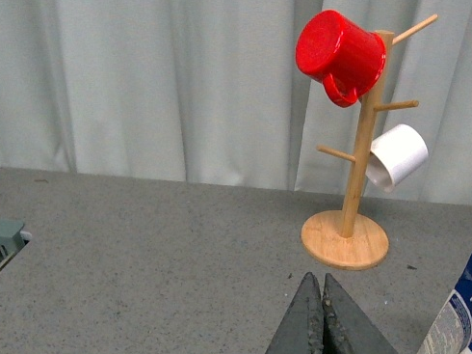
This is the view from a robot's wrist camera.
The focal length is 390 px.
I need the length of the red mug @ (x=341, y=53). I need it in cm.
9.4
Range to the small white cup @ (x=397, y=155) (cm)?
49.0
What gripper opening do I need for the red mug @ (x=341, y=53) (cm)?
6.6
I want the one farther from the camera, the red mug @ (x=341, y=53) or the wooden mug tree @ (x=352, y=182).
wooden mug tree
